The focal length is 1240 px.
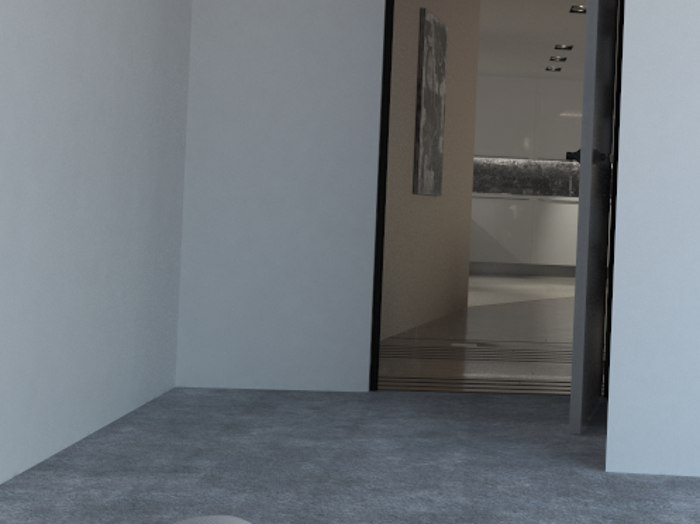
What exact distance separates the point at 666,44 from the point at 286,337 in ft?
7.38

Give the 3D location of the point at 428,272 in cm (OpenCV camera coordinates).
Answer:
(53, 7, 842)

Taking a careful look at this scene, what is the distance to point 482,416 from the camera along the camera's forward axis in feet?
15.1

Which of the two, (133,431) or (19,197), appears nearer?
(19,197)

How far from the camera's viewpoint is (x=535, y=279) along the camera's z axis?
14.5 meters

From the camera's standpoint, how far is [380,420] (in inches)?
177

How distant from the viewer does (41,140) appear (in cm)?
361

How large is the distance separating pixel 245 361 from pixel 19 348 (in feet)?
5.76

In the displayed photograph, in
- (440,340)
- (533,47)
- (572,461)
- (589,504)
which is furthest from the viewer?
(533,47)

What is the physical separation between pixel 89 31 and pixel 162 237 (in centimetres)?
115

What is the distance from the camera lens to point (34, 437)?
12.1ft

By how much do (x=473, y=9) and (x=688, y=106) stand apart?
6240 mm

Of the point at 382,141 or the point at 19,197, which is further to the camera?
the point at 382,141

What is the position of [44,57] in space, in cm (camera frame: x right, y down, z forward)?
(-81, -56, 359)

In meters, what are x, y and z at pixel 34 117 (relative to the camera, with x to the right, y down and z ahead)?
(-0.82, -0.39, 3.55)

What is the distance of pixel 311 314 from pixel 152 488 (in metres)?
1.85

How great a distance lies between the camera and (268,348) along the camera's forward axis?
205 inches

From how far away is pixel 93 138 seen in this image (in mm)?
4055

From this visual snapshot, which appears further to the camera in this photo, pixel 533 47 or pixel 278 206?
pixel 533 47

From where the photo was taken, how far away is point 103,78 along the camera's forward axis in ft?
13.5

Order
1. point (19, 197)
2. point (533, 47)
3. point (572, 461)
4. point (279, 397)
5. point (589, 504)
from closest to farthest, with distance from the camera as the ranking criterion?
1. point (589, 504)
2. point (19, 197)
3. point (572, 461)
4. point (279, 397)
5. point (533, 47)

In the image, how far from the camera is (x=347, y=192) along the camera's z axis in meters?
5.16

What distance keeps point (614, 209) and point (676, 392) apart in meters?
1.64
